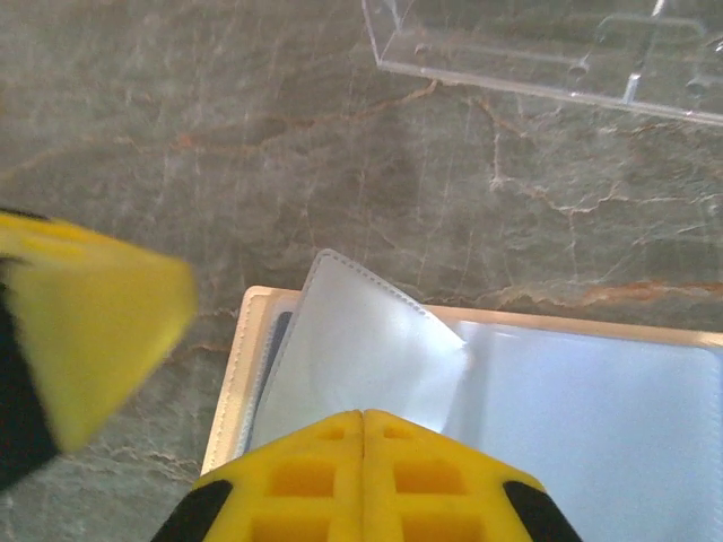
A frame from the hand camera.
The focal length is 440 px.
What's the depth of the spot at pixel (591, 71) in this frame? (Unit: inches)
6.1 inches.
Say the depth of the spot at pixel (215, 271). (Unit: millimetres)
180 millimetres.
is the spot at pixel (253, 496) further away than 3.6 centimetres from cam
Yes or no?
Yes.
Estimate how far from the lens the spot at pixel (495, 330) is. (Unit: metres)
0.134 metres.
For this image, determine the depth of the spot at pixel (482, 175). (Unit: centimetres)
15.7 centimetres.
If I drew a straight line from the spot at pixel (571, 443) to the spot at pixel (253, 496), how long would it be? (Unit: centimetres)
9.0 centimetres.
